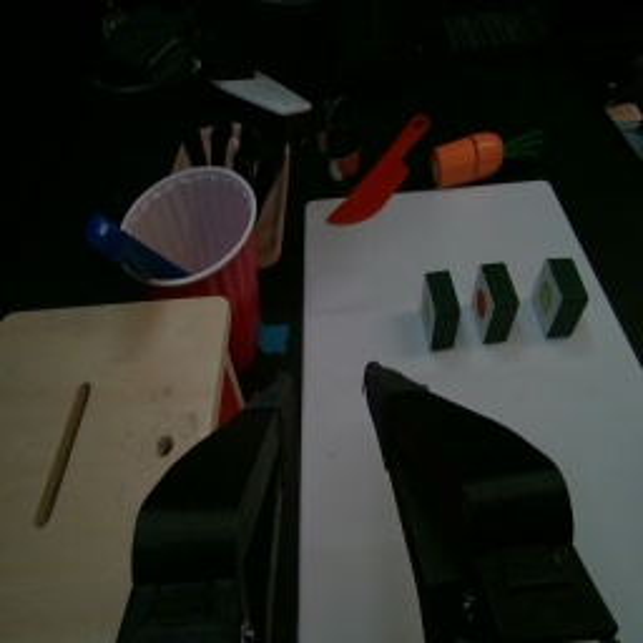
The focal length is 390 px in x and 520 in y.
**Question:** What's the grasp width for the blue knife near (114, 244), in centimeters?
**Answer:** 1.7cm.

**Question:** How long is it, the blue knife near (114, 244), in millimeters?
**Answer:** 60mm.

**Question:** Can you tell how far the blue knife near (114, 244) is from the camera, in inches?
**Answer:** 7.7in.

